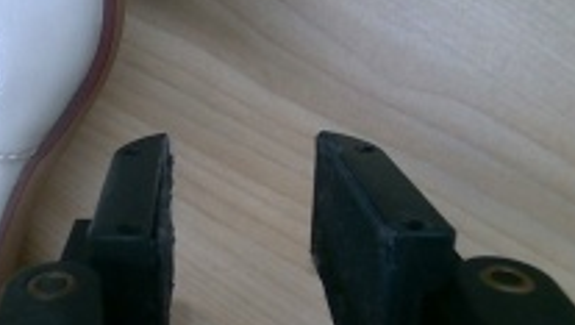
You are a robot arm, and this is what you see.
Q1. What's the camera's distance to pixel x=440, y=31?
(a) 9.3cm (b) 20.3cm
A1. (b)

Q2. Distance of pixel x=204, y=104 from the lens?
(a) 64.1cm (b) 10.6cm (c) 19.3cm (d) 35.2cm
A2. (c)

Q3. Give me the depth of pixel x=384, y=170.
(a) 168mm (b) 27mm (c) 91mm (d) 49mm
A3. (c)

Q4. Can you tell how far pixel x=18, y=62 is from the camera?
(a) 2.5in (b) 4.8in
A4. (b)

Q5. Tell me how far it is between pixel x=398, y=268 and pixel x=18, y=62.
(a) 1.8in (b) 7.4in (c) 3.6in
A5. (c)

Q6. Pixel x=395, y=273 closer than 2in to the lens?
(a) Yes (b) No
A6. (b)

